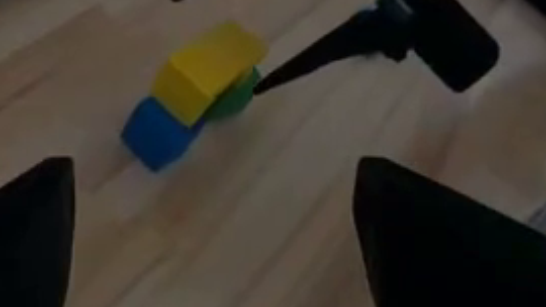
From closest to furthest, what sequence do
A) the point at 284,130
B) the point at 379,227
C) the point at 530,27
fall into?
the point at 379,227 < the point at 284,130 < the point at 530,27

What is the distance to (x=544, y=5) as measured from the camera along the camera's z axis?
69.5 centimetres

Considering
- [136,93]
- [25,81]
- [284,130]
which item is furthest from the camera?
[284,130]

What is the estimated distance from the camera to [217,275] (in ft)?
1.12

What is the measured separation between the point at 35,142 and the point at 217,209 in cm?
10.5

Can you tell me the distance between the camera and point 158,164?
35.2cm

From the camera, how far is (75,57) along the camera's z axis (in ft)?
1.23

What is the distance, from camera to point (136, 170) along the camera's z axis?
352mm

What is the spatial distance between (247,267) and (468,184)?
0.20 meters

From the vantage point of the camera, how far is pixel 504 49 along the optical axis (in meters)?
0.62

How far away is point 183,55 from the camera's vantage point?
1.087 ft

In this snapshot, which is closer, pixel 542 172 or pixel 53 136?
pixel 53 136

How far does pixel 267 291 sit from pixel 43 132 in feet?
0.47

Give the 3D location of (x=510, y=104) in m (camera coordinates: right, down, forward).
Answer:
(0.189, -0.042, 0.569)

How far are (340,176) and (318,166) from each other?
0.02 m

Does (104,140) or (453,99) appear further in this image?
(453,99)

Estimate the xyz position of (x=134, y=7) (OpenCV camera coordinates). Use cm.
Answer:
(-9.2, -9.7, 42.1)

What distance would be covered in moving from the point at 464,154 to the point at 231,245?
0.22 meters

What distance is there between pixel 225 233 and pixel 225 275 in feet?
0.08

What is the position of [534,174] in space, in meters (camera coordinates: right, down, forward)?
(0.189, 0.014, 0.527)

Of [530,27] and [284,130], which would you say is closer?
[284,130]

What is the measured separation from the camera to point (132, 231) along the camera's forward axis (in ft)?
1.08

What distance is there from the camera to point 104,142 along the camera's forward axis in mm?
351
